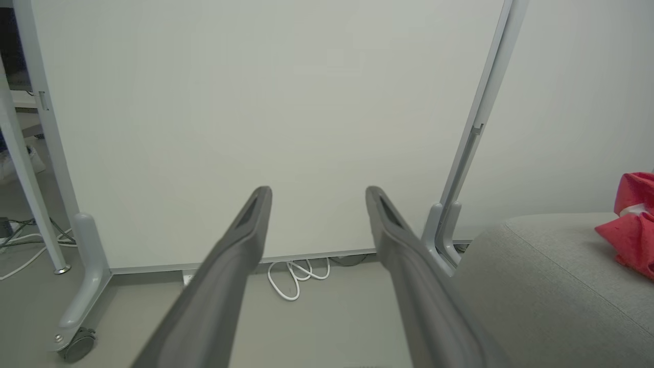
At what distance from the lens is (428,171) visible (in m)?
0.737

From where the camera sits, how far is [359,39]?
541 millimetres

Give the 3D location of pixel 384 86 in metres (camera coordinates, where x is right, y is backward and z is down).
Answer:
(0.141, -0.597, -0.214)

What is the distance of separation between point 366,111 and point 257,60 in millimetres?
272

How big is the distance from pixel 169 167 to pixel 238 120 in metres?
0.187

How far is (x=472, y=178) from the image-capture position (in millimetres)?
799

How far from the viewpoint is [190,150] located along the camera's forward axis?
0.548 metres

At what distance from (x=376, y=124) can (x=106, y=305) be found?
82.2 centimetres

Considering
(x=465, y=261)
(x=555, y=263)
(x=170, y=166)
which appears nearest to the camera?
(x=555, y=263)

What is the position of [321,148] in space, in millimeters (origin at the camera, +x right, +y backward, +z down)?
(-10, -623, -68)

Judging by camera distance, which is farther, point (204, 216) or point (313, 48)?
point (204, 216)

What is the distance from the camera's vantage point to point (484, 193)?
841mm

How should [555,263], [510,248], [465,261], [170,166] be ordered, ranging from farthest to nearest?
[465,261]
[170,166]
[510,248]
[555,263]

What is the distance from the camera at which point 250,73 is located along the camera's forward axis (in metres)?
0.516

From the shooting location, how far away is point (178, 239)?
24.66 inches

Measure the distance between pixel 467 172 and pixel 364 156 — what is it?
1.201ft

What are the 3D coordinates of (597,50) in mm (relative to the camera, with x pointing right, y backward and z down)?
(820, -700, -378)

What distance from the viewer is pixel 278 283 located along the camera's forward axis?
73.6cm

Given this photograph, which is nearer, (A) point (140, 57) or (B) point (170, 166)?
(A) point (140, 57)

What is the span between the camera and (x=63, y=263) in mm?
675

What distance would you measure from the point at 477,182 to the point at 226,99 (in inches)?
30.91

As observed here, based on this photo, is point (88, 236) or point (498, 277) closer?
point (498, 277)

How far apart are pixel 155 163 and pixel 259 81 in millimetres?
291
